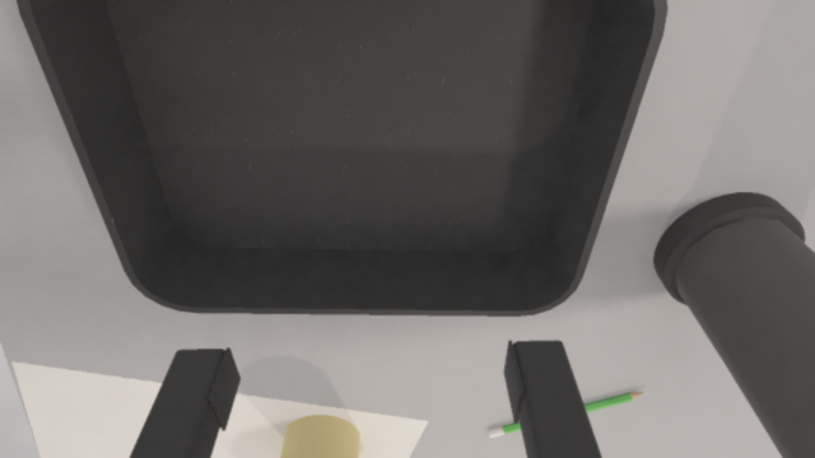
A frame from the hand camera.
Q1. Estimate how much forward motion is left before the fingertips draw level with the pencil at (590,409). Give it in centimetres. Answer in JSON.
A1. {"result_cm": 17.6}

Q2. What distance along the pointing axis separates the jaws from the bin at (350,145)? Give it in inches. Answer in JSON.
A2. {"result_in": 7.1}

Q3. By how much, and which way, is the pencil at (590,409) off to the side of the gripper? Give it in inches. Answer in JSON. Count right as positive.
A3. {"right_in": 7.1}

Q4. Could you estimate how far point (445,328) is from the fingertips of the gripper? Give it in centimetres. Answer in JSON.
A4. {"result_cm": 27.0}

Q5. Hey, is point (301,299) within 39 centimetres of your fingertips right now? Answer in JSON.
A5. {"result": true}

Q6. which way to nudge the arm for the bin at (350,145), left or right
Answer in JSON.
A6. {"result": "left"}

